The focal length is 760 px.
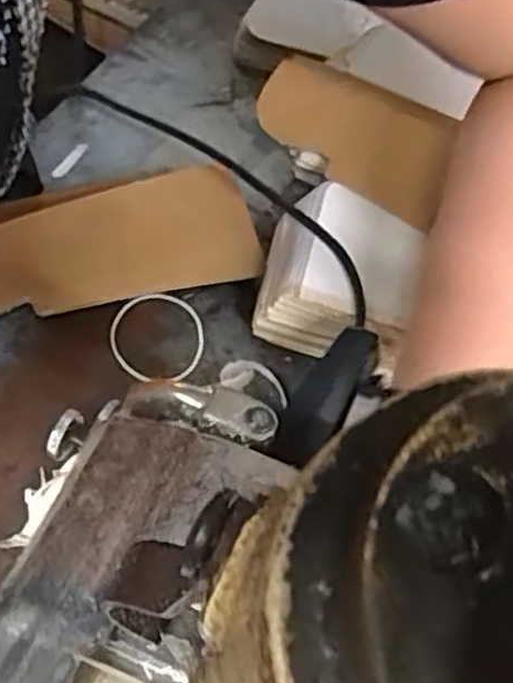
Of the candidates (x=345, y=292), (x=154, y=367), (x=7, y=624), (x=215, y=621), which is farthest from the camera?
(x=154, y=367)

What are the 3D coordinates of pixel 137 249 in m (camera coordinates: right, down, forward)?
(-0.064, -0.049, 0.414)

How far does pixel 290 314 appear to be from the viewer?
1.233ft

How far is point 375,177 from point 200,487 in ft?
0.733

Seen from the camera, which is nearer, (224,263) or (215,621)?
(215,621)

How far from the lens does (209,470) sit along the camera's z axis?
237 millimetres

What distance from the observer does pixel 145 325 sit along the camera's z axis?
0.419 meters

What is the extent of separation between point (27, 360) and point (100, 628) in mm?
221

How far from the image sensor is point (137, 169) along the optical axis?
0.474 m

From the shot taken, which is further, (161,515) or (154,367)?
(154,367)

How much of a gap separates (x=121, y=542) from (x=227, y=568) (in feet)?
0.496

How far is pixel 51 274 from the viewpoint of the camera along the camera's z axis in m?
0.402

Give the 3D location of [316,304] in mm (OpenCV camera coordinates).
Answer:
(29, -17, 366)

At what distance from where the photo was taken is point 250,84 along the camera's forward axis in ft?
1.702

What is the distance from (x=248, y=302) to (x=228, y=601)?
352 mm

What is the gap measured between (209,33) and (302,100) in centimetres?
15.8

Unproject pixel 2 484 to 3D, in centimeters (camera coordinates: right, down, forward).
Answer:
(-12.6, 7.1, 36.9)

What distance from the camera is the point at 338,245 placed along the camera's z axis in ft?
1.219

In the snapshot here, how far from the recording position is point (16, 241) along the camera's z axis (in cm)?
41.0

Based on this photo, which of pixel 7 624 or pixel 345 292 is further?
pixel 345 292

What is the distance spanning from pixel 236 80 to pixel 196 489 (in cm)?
35.9

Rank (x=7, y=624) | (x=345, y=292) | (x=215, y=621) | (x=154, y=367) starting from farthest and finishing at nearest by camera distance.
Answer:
(x=154, y=367) → (x=345, y=292) → (x=7, y=624) → (x=215, y=621)

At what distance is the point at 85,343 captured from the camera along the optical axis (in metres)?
0.410
